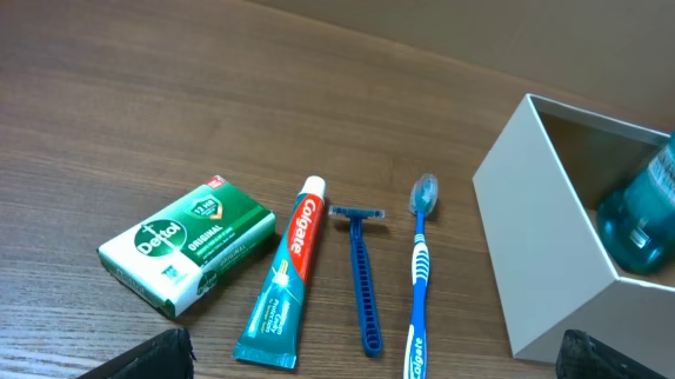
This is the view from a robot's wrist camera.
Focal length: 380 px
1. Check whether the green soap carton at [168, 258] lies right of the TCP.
Nope.
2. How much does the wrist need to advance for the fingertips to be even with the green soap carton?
109 mm.
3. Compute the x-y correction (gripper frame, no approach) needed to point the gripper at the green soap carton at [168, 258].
117 mm to the left / 45 mm down.
